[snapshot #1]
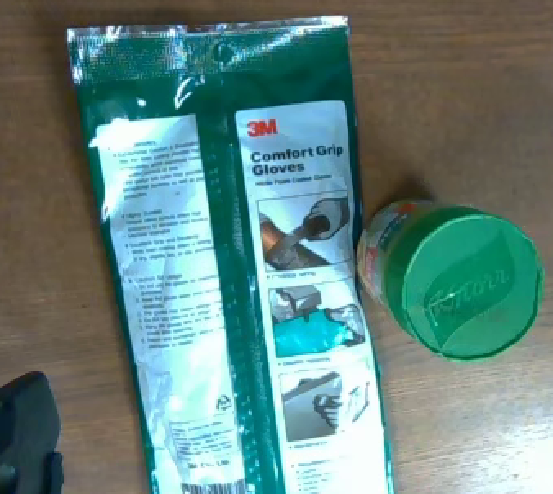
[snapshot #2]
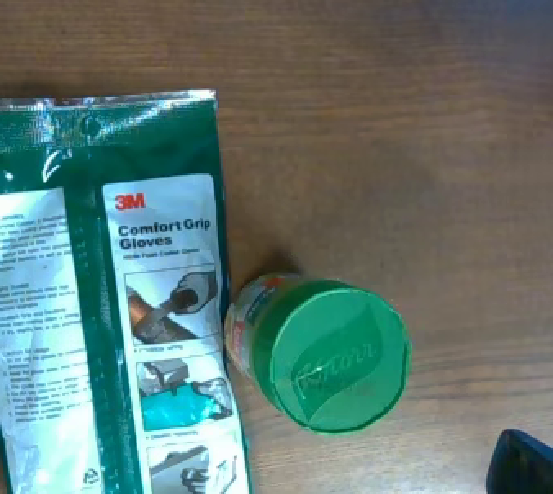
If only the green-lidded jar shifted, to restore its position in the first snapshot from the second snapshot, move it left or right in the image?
Right.
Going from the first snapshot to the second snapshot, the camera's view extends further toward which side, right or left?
Right.
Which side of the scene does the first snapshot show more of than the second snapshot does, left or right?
Left.
